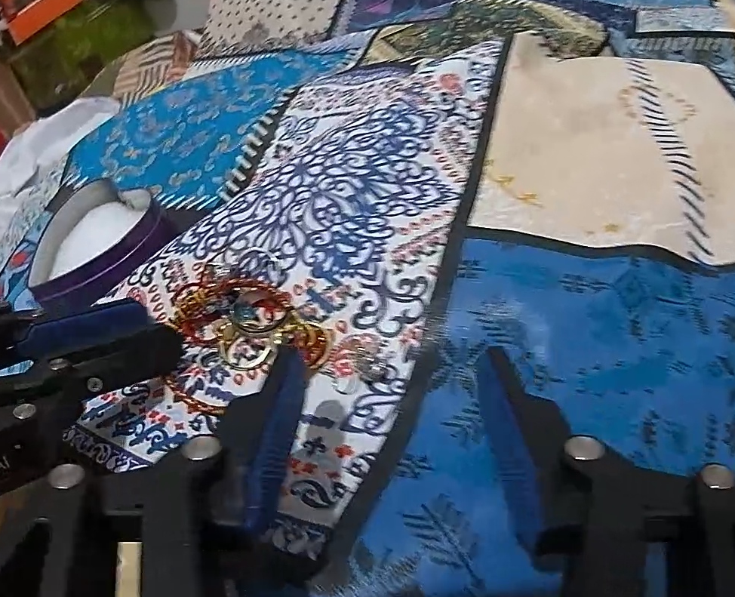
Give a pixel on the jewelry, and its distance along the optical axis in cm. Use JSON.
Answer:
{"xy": [235, 320], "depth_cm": 17.5}

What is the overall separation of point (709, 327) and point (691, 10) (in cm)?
53.1

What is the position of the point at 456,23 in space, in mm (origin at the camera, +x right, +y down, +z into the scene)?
(87, -271, 398)

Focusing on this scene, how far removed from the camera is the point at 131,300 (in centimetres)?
17.7

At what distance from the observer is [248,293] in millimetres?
182

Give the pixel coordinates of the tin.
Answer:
(99,282)

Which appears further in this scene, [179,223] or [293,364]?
[179,223]

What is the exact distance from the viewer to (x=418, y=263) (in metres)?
0.170

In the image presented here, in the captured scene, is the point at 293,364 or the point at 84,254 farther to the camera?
the point at 84,254

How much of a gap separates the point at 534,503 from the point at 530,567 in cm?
3.2

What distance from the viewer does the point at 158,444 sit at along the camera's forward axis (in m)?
0.136

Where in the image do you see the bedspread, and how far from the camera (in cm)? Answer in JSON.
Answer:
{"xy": [628, 312], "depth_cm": 14.1}

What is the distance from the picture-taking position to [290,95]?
1.089ft

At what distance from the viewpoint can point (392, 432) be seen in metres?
0.130

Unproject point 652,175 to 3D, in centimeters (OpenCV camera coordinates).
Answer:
(13.5, -5.5, 18.6)

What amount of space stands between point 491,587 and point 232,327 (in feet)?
0.422

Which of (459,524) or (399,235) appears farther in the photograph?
(399,235)

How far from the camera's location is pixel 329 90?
0.323 metres

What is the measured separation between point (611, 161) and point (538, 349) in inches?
4.95

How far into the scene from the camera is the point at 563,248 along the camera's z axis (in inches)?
6.47
